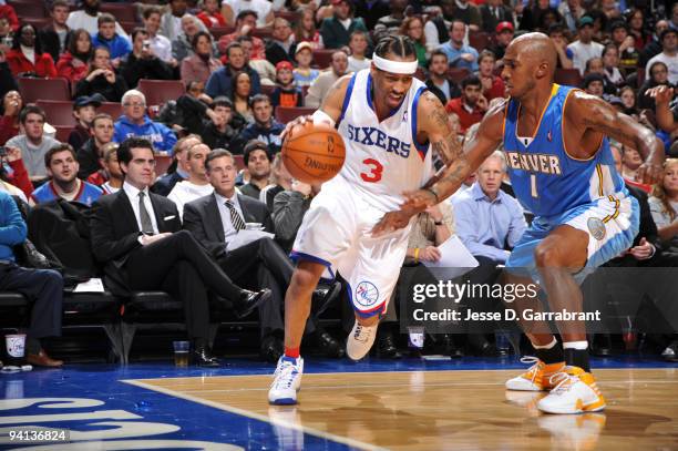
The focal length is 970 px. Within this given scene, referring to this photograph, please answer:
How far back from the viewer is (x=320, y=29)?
14.3 m

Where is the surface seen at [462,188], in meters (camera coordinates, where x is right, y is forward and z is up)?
(1.12, 8.76, 0.33)

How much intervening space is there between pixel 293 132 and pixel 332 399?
1469 mm

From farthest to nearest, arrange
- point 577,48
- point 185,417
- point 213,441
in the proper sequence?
point 577,48, point 185,417, point 213,441

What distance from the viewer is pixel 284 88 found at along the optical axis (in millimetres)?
11758

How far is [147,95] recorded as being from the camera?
11375mm

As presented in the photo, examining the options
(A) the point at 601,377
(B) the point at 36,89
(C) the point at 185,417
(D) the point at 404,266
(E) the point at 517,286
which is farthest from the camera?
(B) the point at 36,89

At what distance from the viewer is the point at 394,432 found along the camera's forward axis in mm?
4148

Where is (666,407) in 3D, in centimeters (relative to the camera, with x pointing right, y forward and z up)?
(169, 500, -94)

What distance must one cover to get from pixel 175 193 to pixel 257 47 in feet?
16.4

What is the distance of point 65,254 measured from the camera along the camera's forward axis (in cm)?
747

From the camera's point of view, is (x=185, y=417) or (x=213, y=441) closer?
(x=213, y=441)

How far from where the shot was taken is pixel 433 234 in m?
8.10

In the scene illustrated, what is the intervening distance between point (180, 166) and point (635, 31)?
33.2 feet

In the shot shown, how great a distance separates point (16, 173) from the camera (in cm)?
821

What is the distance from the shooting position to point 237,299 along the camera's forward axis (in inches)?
285

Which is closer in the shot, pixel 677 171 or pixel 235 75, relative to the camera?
pixel 677 171

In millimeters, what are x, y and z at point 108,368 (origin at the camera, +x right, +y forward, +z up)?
(-1654, 6938, -1023)

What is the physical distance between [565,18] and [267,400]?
42.3ft

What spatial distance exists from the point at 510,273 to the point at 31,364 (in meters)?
3.70

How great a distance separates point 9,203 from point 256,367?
2.16 m

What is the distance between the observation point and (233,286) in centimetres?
723

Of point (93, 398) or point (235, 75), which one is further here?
point (235, 75)
